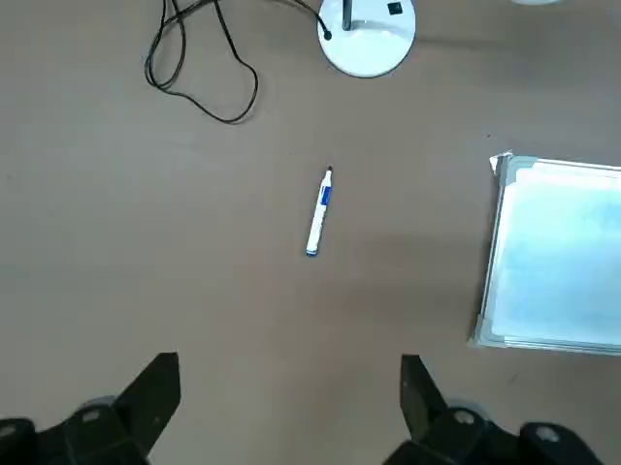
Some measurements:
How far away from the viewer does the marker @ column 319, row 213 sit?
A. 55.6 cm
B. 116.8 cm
A.

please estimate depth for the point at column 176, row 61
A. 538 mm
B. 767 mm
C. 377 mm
A.

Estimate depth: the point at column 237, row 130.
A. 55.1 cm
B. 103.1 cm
A.

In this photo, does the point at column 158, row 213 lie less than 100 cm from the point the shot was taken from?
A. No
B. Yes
B.

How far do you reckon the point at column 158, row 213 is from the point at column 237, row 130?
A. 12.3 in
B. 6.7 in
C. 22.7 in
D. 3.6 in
B.

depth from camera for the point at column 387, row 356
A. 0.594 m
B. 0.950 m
A.

